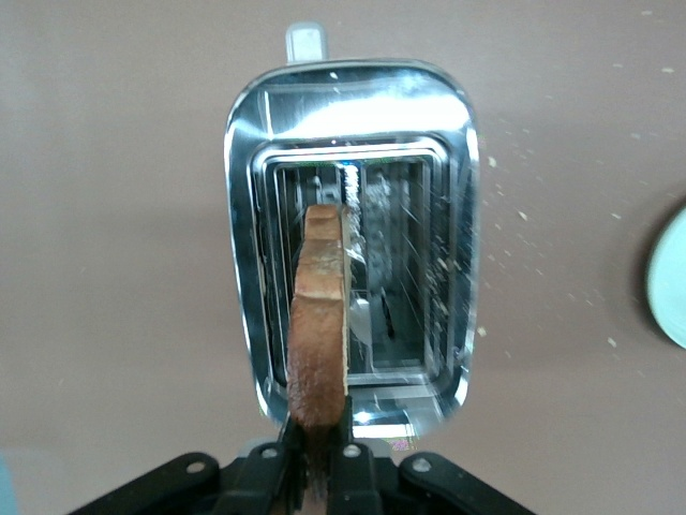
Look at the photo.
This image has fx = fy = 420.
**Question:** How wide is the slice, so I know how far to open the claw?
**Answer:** 0.020 metres

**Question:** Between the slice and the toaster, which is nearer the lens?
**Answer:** The slice

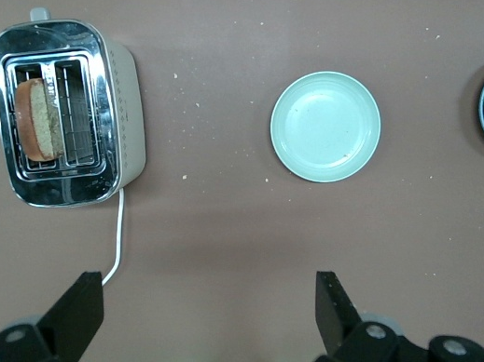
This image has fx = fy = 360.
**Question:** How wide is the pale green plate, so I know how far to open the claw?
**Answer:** 0.196 metres

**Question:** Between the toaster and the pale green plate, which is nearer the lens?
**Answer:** The toaster

